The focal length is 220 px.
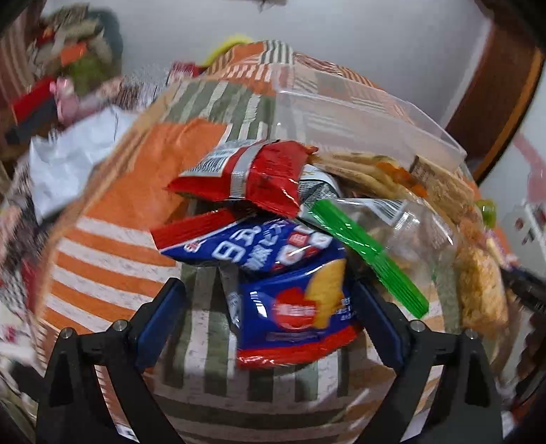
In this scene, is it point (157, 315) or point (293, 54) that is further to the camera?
point (293, 54)

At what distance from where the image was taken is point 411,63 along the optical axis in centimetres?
116.1

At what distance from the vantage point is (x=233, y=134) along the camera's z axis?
0.251 metres

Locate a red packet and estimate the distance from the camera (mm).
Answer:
(248, 174), 112 mm

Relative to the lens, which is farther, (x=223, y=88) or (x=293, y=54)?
(x=293, y=54)

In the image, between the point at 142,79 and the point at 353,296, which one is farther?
the point at 142,79

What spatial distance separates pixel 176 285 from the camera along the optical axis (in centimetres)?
9.8

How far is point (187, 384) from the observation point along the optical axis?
0.086 meters

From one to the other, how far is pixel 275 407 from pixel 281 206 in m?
0.107

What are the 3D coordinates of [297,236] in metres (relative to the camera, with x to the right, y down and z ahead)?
(0.011, 0.007, 0.097)

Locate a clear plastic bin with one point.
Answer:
[357, 104]

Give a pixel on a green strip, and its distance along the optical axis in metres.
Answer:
(368, 253), 0.097 metres

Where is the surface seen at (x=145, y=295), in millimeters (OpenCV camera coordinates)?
(-82, 48, 117)

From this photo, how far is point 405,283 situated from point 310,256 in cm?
5.2

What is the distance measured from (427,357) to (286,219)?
0.087 metres

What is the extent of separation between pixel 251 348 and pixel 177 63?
3.475 feet

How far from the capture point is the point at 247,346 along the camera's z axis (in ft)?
0.270

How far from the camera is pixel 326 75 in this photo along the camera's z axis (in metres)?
0.268

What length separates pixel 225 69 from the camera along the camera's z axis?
19.31 inches

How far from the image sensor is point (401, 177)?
4.91 inches
